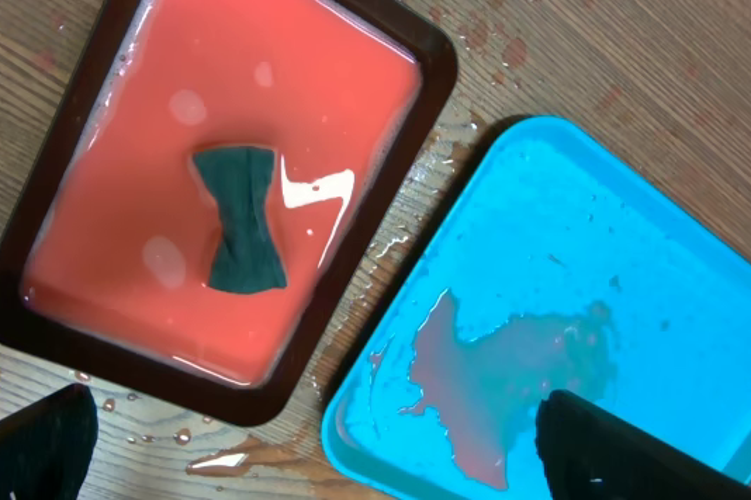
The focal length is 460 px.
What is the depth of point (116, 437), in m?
0.319
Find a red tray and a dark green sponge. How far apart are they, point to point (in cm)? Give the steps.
Red tray: at (34, 205), depth ~ 25.4 cm
Dark green sponge: at (242, 218), depth ~ 27.1 cm
Offset across the image ~ 11.4 cm
Depth offset = 27.1 - 25.4 = 1.7 cm
Straight-line distance = sqrt(offset across the image**2 + depth offset**2) = sqrt(11.4**2 + 1.7**2) = 11.5 cm
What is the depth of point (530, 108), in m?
0.324
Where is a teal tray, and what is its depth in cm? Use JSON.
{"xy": [654, 205], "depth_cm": 34.7}
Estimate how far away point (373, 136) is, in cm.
30.3
